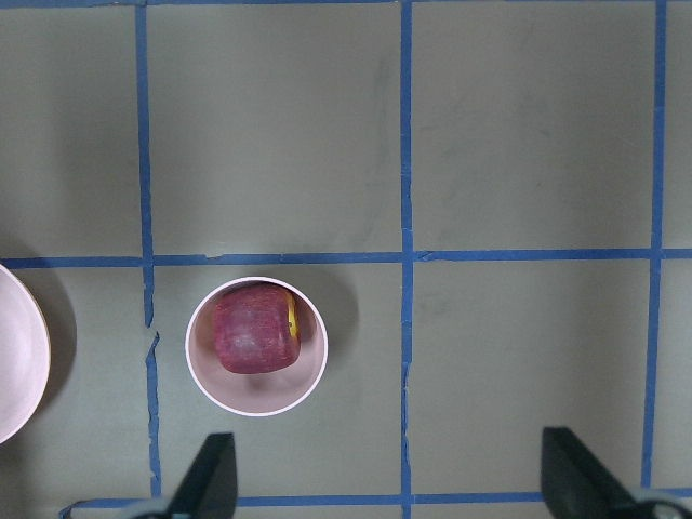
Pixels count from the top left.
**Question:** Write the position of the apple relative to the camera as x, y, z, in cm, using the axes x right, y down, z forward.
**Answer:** -7.6, 4.5, 41.5

